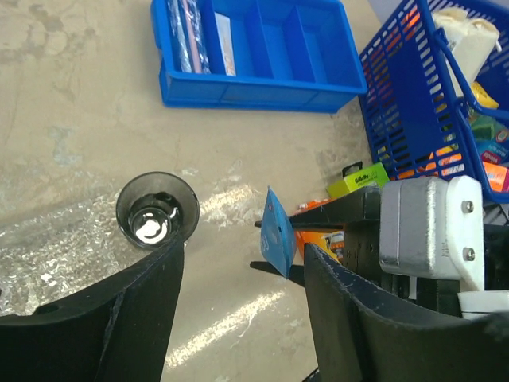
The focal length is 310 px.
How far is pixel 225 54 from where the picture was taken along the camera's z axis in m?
0.501

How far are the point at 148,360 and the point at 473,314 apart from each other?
12.6cm

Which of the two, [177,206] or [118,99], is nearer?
[177,206]

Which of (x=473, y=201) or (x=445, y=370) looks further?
(x=473, y=201)

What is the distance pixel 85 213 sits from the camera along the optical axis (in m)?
0.388

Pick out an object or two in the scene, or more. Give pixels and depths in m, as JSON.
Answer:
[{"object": "cup", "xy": [156, 210], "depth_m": 0.401}, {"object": "blue basket", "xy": [398, 95], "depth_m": 0.545}, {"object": "blue bin", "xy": [254, 92], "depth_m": 0.481}]

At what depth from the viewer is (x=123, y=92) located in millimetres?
451

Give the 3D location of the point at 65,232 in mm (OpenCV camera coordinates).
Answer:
(-236, 47, 374)

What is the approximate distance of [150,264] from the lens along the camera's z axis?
0.340 feet

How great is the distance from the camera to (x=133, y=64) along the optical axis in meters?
0.470

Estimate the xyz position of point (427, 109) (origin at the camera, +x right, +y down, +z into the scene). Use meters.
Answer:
(0.267, -0.133, 0.488)

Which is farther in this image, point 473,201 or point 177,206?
point 177,206

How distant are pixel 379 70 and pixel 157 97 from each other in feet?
1.343

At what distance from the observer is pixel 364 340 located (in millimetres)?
64

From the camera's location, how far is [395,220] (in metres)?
0.135

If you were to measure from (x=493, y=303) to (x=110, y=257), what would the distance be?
0.386 metres

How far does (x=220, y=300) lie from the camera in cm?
42.8

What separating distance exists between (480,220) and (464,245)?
1.7cm
